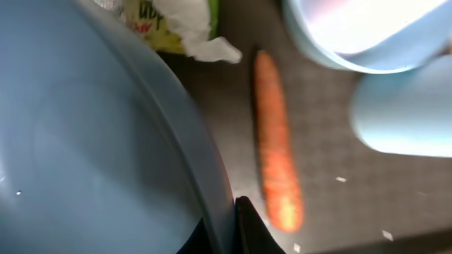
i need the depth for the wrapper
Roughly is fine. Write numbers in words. Sixteen centimetres.
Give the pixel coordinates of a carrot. (x=275, y=169)
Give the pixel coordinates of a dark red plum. No dark red plum visible.
